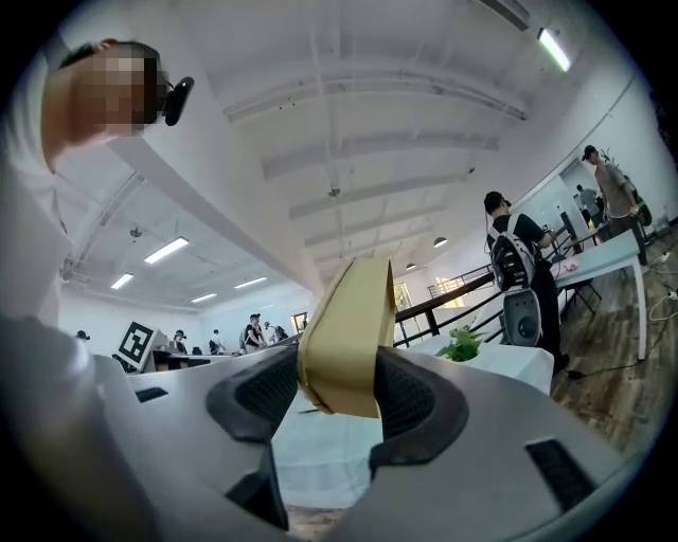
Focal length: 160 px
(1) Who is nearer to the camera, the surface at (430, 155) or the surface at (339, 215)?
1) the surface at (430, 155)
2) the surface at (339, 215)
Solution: 1
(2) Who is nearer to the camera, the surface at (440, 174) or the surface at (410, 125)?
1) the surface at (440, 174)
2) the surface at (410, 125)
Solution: 2
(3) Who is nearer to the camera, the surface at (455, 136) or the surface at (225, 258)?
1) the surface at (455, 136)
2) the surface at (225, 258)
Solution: 1
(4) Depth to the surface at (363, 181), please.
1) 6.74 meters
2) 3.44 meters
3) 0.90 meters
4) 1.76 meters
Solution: 2
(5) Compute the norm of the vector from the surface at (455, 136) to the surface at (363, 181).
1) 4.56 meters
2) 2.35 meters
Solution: 2
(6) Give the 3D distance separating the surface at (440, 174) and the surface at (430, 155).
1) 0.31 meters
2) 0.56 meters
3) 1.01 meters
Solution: 3
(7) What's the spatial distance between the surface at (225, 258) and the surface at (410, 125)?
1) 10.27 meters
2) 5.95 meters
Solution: 2
